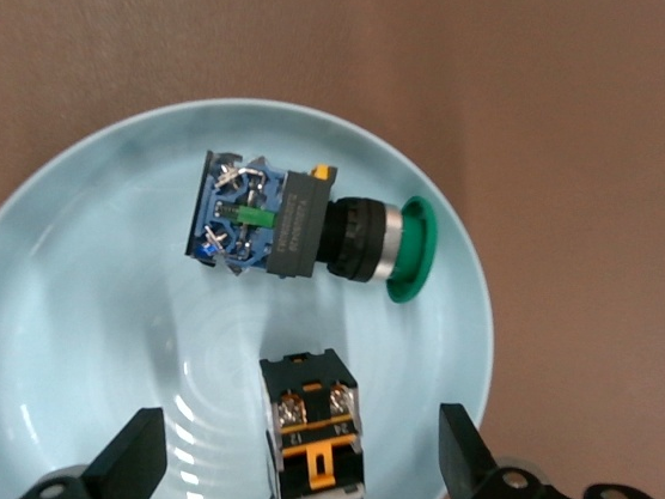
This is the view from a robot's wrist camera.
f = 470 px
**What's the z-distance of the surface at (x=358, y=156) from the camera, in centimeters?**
16.4 centimeters

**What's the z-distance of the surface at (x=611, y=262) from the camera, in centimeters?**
21.4 centimeters

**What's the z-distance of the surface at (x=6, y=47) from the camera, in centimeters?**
14.5 centimeters

